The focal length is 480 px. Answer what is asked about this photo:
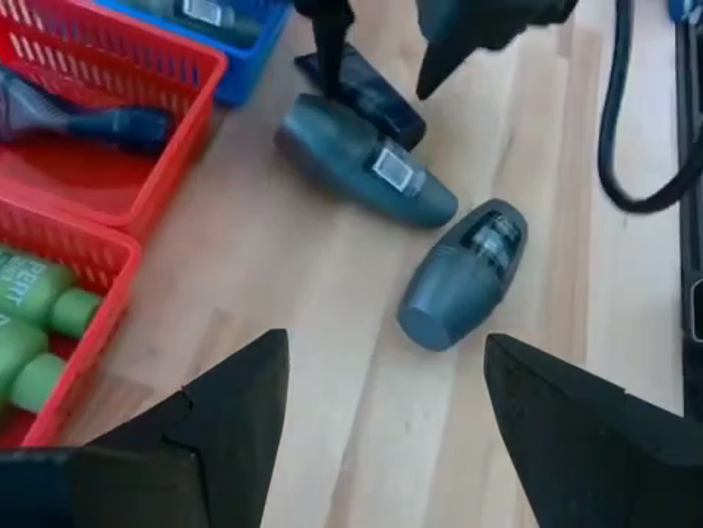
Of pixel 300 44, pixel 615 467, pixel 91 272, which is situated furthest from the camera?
pixel 300 44

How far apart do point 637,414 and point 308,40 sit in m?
0.376

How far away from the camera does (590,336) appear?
0.329m

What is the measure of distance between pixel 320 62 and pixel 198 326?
0.177 meters

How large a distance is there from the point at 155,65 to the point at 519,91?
0.304 metres

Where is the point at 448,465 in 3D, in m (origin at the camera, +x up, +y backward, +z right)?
(-0.113, -0.264, 0.054)

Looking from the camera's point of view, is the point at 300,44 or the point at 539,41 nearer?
the point at 300,44

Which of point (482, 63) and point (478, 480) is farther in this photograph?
point (482, 63)

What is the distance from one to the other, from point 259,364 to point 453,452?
0.711 feet

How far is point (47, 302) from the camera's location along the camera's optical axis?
0.223 meters

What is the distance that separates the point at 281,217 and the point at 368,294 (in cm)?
7.3

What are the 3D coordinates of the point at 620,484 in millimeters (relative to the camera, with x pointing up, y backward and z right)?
(-29, -63, 36)

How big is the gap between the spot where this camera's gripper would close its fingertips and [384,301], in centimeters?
18.8

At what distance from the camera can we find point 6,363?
19.6 centimetres

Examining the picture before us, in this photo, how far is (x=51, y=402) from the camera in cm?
18.6

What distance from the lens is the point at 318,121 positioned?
0.288 metres

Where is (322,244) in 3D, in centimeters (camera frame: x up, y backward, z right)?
(1.3, -30.3, -1.8)

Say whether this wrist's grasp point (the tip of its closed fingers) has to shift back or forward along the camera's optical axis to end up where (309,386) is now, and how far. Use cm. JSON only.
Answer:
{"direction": "forward", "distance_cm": 15.2}

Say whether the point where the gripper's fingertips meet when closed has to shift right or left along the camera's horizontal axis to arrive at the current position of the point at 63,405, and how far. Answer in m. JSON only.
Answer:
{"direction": "left", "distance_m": 0.135}

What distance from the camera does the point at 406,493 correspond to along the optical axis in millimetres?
252

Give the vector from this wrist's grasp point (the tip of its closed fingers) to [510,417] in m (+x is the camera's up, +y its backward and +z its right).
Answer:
(-0.010, 0.016, 0.023)

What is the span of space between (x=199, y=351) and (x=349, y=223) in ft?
0.409

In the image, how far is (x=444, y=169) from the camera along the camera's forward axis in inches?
14.11

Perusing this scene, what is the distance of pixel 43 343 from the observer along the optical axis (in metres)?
0.216

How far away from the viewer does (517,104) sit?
16.35 inches

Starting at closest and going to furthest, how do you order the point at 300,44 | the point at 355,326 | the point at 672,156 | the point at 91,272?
the point at 91,272
the point at 355,326
the point at 300,44
the point at 672,156

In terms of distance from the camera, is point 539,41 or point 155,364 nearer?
point 155,364
